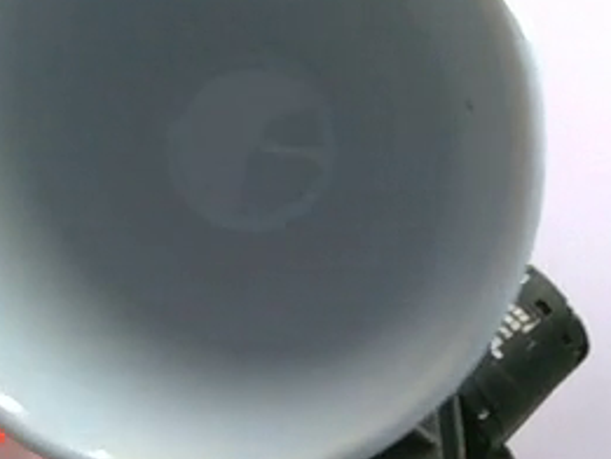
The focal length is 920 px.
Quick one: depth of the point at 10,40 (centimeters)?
12.3 cm or so.
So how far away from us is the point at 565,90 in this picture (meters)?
I'd estimate 0.834 m.
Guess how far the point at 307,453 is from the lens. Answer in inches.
I'd say 4.4 in.
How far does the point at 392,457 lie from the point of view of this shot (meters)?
Estimated at 0.216 m.
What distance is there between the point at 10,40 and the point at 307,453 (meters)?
0.067 m or so.
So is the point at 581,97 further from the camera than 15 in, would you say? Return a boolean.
True
